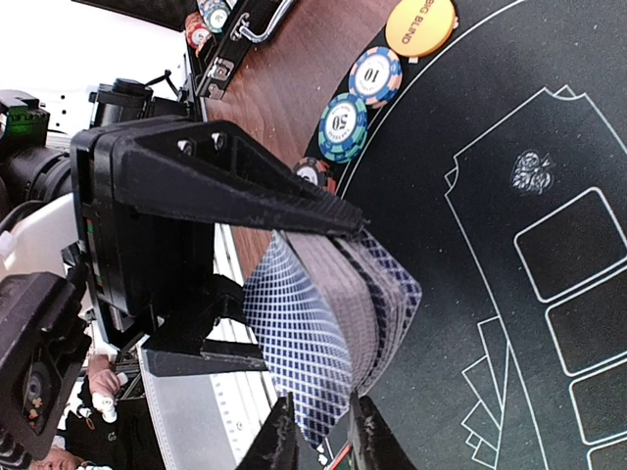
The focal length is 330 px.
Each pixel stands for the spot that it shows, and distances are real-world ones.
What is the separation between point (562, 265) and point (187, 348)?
160 mm

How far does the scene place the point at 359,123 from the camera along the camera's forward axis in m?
0.191

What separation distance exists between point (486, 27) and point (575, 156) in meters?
0.083

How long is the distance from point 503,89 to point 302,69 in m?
0.175

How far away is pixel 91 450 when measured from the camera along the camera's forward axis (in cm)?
66.5

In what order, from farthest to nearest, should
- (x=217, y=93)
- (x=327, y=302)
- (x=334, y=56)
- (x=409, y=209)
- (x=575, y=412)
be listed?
(x=217, y=93)
(x=334, y=56)
(x=409, y=209)
(x=575, y=412)
(x=327, y=302)

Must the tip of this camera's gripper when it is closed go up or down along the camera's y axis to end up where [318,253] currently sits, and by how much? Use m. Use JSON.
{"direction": "up", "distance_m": 0.049}

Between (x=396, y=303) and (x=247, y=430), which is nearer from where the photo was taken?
(x=396, y=303)

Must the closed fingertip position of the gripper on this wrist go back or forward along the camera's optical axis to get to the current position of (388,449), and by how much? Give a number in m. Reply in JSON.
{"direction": "back", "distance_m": 0.030}

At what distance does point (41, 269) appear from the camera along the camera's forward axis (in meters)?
0.090

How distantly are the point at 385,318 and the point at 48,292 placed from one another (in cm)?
9.3

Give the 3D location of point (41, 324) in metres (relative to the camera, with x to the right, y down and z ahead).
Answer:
(-0.073, 0.025, 0.065)

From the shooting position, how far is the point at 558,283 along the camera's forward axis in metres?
0.113

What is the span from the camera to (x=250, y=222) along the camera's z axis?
10.0cm

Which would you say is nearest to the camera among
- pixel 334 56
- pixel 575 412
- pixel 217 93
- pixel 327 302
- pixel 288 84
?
pixel 327 302

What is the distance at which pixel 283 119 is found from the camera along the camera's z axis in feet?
0.894

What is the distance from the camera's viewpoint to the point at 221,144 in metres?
0.124

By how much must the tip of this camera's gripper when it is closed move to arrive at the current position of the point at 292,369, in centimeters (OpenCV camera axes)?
(-1.0, -0.8, 1.5)

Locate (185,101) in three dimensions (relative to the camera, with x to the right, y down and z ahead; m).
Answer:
(-0.188, -0.186, 0.424)

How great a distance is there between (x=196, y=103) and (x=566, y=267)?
0.462 metres

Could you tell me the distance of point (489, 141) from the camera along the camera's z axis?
141 millimetres

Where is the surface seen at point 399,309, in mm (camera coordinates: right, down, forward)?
(21, 20, 84)

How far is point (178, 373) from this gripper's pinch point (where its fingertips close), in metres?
0.068

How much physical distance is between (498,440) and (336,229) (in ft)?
0.431

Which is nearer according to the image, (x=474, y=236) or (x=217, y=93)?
(x=474, y=236)

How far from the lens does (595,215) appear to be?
103 millimetres

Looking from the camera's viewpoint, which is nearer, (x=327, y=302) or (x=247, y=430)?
(x=327, y=302)
